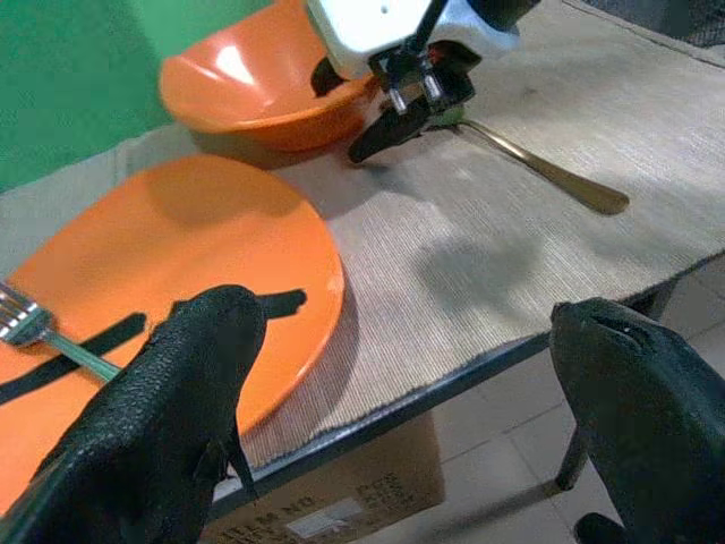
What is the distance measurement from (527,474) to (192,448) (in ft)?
2.533

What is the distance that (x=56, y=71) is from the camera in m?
0.339

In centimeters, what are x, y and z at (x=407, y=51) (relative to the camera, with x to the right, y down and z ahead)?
(1.6, -9.0, 18.3)

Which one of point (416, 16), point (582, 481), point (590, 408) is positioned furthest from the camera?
point (582, 481)

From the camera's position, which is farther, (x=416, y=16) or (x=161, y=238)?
(x=161, y=238)

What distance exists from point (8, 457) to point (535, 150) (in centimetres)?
33.4

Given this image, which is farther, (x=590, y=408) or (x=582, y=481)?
(x=582, y=481)

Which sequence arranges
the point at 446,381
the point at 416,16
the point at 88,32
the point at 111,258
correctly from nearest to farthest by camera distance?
the point at 416,16 → the point at 446,381 → the point at 111,258 → the point at 88,32

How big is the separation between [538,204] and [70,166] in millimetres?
368

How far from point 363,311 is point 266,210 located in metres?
0.096

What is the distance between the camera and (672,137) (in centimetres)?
28.3

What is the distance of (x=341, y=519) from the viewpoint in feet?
2.032

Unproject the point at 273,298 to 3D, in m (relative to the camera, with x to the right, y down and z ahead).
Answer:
(-0.050, 0.013, 0.248)

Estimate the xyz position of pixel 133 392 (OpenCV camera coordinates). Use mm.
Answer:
(-31, 16, 61)

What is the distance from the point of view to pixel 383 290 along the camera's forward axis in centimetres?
24.9

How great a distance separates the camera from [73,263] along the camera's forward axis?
11.43 inches

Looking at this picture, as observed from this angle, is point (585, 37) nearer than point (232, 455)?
No

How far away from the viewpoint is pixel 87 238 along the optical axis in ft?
0.990

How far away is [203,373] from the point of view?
0.071 meters

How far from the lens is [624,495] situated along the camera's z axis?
0.239 feet

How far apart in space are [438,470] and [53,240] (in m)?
0.576

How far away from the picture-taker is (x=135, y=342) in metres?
0.248

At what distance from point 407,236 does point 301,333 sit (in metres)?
0.090
